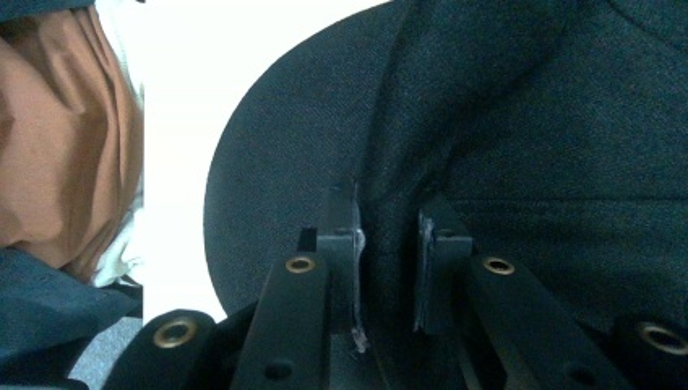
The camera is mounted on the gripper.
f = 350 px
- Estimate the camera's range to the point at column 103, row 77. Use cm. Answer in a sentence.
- The point at column 103, row 77 lies at roughly 37.7 cm from the camera.
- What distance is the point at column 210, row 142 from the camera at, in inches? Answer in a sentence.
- In this image, the depth of the point at column 210, row 142 is roughly 14.5 in.
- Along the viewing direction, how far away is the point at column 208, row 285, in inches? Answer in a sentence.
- Relative to the camera, the point at column 208, row 285 sits at a depth of 14.9 in.
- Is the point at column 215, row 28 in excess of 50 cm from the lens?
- no
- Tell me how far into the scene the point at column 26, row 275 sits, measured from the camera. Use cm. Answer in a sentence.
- The estimated depth of the point at column 26, row 275 from the camera is 37.7 cm.
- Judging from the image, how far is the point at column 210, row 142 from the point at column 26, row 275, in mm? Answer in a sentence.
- distance from the point at column 210, row 142 to the point at column 26, row 275 is roughly 247 mm
